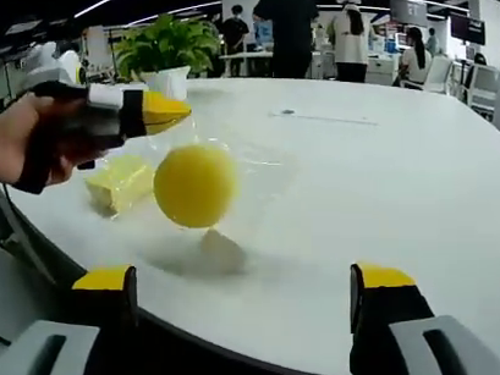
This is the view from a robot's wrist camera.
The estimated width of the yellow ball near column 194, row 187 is 8 centimetres.
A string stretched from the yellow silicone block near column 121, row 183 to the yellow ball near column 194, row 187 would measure 15 centimetres.
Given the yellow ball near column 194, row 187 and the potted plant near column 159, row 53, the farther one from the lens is the potted plant.
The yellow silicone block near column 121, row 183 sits 32 centimetres from the camera.
